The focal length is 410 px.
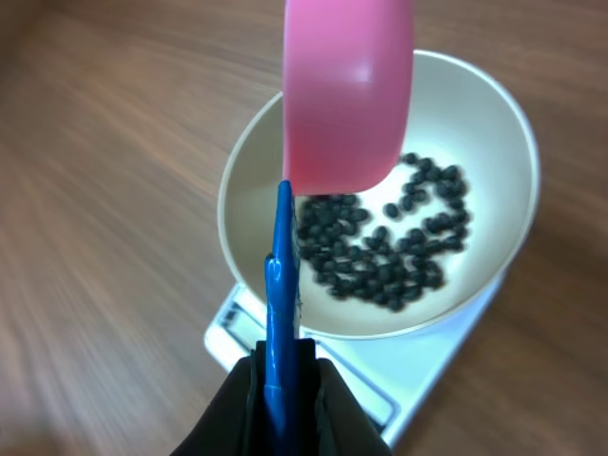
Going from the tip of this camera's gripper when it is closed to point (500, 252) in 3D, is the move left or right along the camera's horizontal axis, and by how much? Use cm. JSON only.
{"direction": "right", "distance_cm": 9.9}

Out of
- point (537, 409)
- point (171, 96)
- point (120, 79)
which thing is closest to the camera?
point (537, 409)

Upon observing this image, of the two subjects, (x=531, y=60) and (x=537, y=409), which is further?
(x=531, y=60)

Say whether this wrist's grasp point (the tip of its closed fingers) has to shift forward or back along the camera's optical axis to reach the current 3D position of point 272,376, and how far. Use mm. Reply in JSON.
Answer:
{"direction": "back", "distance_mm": 18}

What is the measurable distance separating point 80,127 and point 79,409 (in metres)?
0.345

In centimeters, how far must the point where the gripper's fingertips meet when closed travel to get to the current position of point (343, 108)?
7.3

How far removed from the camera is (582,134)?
281mm

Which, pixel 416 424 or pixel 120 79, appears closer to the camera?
pixel 416 424

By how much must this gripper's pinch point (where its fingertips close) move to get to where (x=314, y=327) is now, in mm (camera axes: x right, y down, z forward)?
(9, 16, 116)

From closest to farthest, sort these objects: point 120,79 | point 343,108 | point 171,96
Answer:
point 343,108 → point 171,96 → point 120,79

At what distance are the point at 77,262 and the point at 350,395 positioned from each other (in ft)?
1.433

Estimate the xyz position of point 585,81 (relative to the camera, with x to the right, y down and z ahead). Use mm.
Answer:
(197, -102, 293)

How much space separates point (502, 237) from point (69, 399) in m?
0.391

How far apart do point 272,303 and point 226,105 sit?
379mm

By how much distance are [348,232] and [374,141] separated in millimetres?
153

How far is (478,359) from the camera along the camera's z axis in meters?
0.259

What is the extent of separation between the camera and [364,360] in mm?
262

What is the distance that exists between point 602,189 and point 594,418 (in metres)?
0.137

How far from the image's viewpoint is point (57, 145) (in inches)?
20.70

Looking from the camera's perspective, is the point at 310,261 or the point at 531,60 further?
the point at 531,60

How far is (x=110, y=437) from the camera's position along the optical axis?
0.341m

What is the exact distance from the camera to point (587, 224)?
26.2cm

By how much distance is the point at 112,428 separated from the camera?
0.343m

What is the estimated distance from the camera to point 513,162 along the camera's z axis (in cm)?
20.7

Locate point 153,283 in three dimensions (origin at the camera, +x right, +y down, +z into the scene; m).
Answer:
(-0.141, 0.052, 0.380)

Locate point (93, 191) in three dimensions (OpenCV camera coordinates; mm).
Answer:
(-244, -42, 462)

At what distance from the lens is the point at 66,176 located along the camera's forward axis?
0.492 metres
